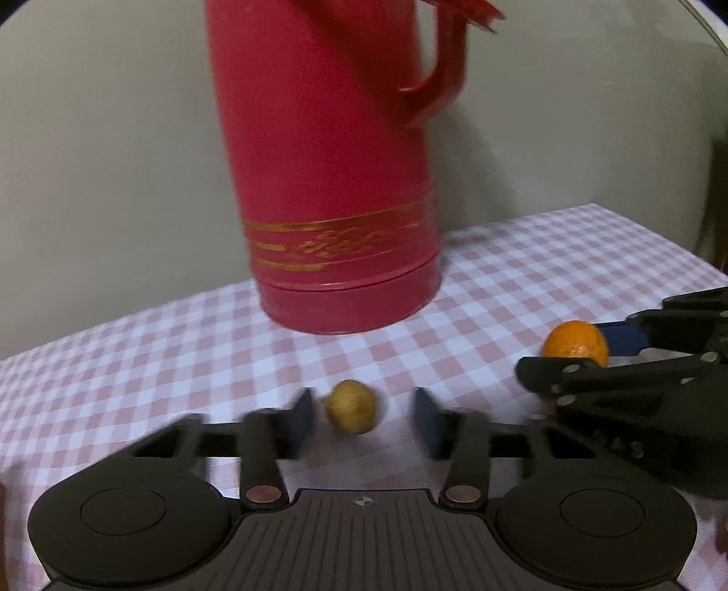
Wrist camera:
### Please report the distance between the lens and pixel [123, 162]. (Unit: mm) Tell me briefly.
Pixel [123, 162] sits 245 millimeters from the camera.

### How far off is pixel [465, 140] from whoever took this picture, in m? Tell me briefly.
In this image, the depth of pixel [465, 140] is roughly 0.333 meters.

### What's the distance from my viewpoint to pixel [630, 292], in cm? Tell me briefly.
The range from the camera to pixel [630, 292] is 22.6 centimeters.

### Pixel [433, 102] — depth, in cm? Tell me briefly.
Seen from the camera, pixel [433, 102] lies at a depth of 15.6 centimeters.

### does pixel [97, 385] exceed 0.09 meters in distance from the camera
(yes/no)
yes

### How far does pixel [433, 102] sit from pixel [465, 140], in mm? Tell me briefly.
The direct distance between pixel [465, 140] and pixel [433, 102] works out to 208 millimeters.

